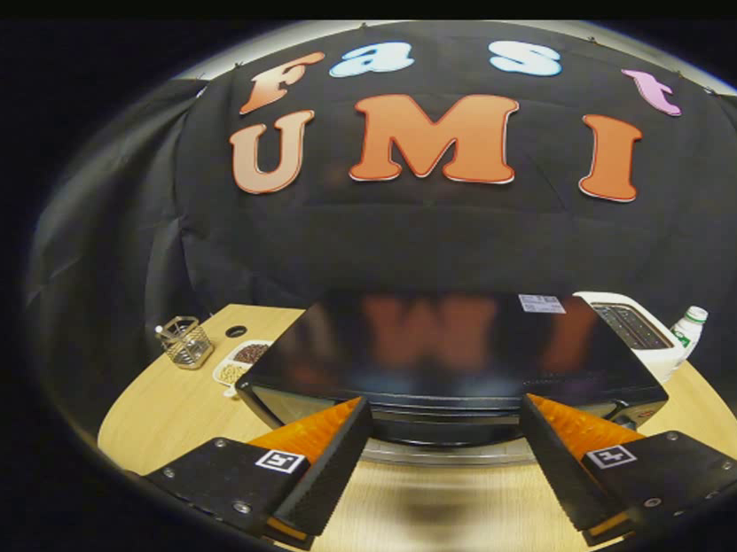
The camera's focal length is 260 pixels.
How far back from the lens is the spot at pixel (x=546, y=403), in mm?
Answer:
approx. 92mm
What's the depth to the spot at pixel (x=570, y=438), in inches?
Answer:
approx. 2.2in
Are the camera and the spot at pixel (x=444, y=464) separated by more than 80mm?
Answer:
yes
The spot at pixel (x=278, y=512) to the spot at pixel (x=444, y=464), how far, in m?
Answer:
approx. 0.196m
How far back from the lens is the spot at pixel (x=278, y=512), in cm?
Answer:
approx. 4.0cm
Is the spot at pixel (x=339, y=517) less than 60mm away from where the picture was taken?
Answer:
no
